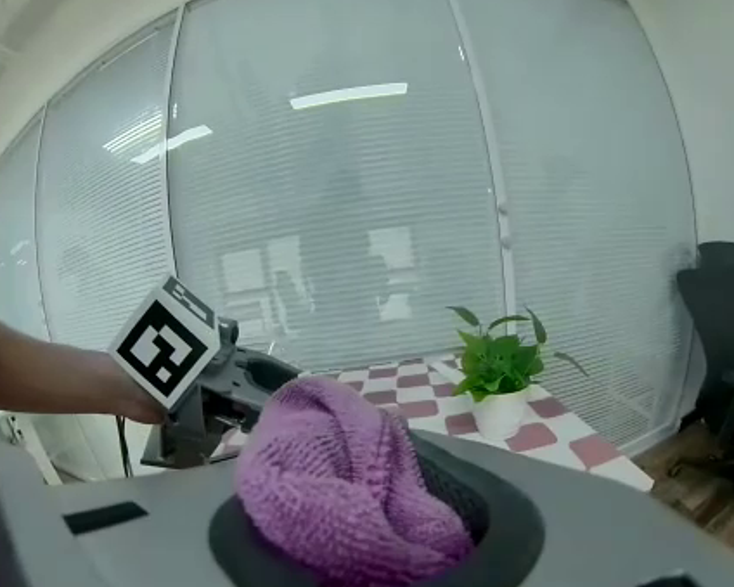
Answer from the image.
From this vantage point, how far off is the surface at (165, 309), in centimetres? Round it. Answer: 16 centimetres
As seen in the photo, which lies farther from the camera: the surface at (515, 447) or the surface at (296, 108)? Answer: The surface at (296, 108)
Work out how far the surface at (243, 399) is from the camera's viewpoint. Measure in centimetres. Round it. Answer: 18 centimetres
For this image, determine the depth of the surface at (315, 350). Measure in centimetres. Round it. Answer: 83 centimetres
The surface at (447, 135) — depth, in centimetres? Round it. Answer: 73 centimetres
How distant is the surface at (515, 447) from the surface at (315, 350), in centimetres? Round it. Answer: 64 centimetres
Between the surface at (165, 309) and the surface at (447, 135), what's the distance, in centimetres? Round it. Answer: 86 centimetres
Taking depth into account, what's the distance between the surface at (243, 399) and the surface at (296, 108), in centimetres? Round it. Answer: 89 centimetres
